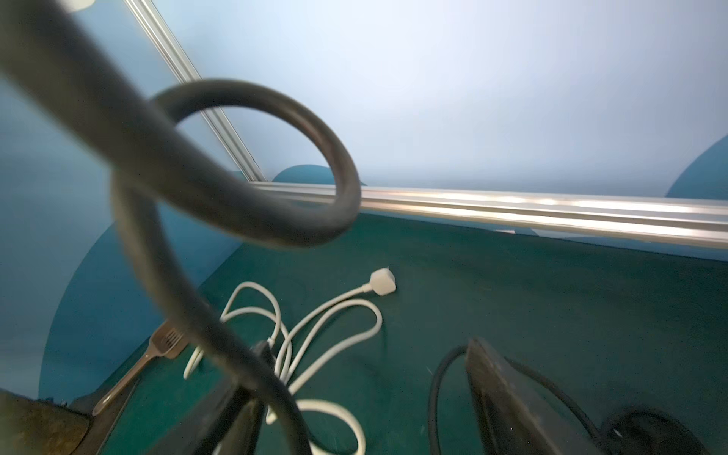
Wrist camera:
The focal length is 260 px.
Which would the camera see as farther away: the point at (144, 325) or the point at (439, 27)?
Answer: point at (144, 325)
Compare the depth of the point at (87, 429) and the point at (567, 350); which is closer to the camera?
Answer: point at (567, 350)
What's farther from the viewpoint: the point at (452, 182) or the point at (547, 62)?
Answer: point at (452, 182)
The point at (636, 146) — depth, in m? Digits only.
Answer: 0.265
